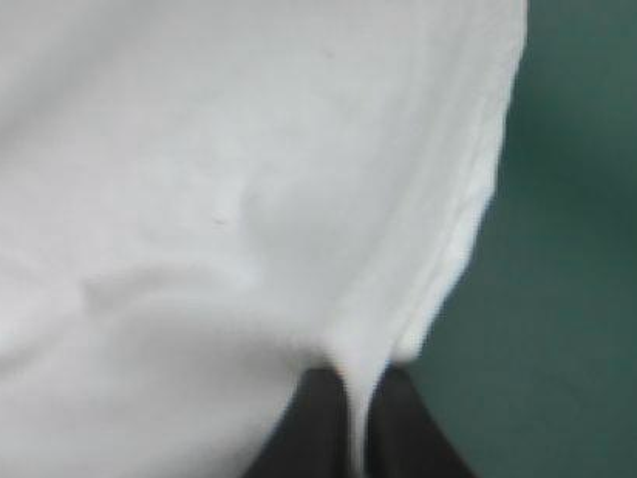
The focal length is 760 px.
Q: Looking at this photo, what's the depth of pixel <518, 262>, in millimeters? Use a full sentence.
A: Measured from the camera, pixel <518, 262> is 345 millimetres away.
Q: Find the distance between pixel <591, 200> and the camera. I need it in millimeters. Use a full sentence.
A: Pixel <591, 200> has a depth from the camera of 350 millimetres.
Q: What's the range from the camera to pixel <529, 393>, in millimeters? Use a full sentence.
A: Along the camera's viewing axis, pixel <529, 393> is 330 millimetres out.
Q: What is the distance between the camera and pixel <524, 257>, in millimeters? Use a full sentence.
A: The camera's distance to pixel <524, 257> comes out to 345 millimetres.
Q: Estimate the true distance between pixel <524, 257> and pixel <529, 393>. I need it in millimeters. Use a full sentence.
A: Pixel <529, 393> lies at a distance from pixel <524, 257> of about 61 millimetres.
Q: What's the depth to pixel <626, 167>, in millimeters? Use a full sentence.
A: Pixel <626, 167> has a depth from the camera of 353 millimetres.
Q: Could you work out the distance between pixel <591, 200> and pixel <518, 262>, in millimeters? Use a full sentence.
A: A straight line from pixel <591, 200> to pixel <518, 262> would be 46 millimetres long.
